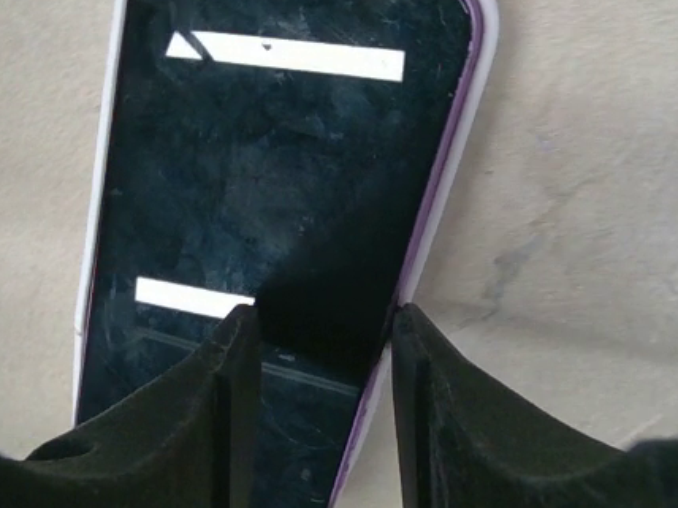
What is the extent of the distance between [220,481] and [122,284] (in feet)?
0.246

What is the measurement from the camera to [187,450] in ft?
0.253

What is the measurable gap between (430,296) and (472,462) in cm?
9.2

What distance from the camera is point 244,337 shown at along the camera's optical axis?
0.410ft

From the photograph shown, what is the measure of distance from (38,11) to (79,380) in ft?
0.294

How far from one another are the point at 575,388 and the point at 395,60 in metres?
0.088

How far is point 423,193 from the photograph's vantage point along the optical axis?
0.449ft

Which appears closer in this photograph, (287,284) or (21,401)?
(287,284)

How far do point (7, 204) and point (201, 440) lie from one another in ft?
0.399

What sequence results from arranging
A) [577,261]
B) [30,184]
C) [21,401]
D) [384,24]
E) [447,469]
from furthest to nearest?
1. [21,401]
2. [30,184]
3. [577,261]
4. [384,24]
5. [447,469]

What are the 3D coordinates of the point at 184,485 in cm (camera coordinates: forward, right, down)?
(7.4, -1.7, 2.5)

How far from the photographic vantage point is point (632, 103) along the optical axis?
0.134 meters

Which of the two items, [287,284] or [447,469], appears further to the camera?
[287,284]

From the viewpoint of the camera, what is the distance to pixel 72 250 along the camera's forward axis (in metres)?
0.178

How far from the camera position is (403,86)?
0.425 feet

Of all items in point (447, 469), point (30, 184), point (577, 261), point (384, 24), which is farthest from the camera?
point (30, 184)

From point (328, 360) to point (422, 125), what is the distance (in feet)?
0.182

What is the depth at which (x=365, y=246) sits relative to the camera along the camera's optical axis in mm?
142

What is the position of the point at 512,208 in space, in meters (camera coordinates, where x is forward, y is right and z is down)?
(0.147, 0.037, -0.010)

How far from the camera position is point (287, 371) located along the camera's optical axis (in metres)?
0.157

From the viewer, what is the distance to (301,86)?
0.133 m

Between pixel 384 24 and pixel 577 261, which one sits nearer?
pixel 384 24

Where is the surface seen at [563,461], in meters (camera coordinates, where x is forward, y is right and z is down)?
(0.068, 0.022, 0.021)
